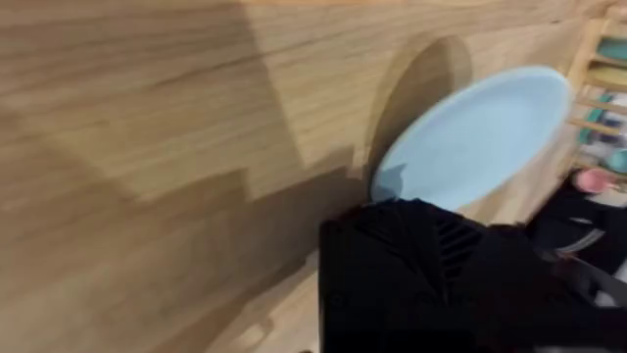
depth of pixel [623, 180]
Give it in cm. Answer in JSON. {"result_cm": 83.1}
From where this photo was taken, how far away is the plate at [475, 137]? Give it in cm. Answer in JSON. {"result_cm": 19.5}
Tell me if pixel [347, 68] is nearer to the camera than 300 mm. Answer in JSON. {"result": true}
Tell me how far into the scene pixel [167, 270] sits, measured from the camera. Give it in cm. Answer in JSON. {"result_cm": 11.5}
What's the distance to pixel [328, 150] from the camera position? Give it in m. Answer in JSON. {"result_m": 0.151}
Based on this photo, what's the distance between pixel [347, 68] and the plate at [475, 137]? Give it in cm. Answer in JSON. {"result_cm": 9.8}
